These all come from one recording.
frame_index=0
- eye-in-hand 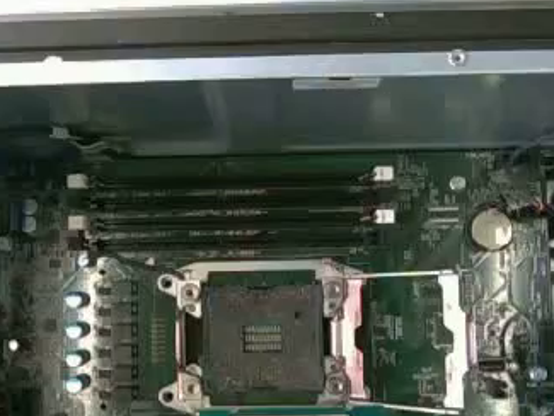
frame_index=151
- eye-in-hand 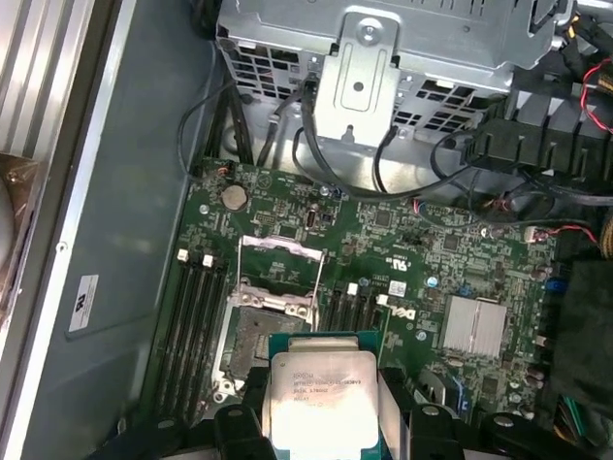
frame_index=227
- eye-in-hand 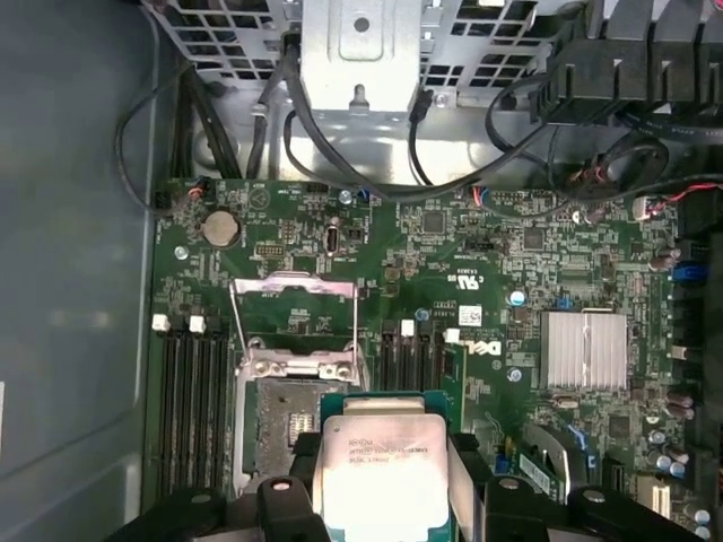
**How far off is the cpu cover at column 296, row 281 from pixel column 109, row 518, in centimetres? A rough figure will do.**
16 centimeters

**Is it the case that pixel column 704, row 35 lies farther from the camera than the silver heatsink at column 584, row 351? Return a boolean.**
false

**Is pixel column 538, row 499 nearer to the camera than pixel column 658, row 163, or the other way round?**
pixel column 538, row 499

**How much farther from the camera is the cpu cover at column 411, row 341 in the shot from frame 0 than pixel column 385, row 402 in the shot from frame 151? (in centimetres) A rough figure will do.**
19 centimeters

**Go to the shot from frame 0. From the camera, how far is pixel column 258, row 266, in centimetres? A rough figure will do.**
33 centimeters

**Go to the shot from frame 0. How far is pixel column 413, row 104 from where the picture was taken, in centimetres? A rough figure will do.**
26 centimeters

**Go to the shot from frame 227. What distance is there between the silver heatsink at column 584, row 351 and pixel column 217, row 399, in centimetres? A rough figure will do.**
21 centimeters

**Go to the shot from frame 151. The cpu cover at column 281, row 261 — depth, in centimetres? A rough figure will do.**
31 centimeters

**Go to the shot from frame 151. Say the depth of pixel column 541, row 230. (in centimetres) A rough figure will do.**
31 centimeters

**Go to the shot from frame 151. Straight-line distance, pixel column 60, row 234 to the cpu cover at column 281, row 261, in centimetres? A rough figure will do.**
17 centimeters

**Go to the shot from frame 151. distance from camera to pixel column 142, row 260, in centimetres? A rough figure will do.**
27 centimeters

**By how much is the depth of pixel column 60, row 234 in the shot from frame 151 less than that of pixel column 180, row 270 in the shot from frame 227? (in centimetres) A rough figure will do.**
9 centimeters

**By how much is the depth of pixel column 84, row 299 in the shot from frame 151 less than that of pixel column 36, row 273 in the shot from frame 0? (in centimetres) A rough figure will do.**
13 centimeters

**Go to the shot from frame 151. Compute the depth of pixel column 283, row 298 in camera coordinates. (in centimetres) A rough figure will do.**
30 centimeters

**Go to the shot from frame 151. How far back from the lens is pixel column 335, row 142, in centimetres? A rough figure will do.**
25 centimeters

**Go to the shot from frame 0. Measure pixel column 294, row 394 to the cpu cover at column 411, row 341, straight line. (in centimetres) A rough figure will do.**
6 centimeters

